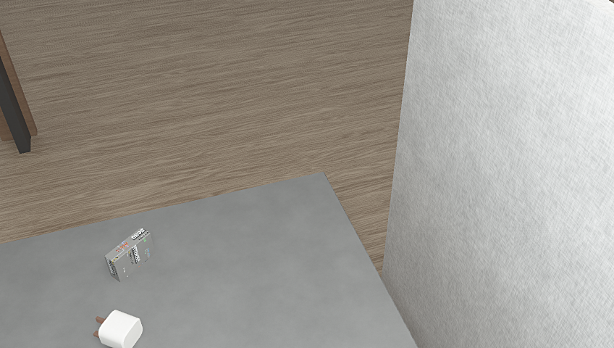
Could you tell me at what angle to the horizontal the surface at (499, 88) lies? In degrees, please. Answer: 90
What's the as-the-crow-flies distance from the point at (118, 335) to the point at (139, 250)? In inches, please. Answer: 6
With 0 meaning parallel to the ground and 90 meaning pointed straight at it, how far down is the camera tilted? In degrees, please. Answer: 41
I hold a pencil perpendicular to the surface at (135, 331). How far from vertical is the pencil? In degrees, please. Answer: 90
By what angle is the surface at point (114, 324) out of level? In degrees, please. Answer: 0
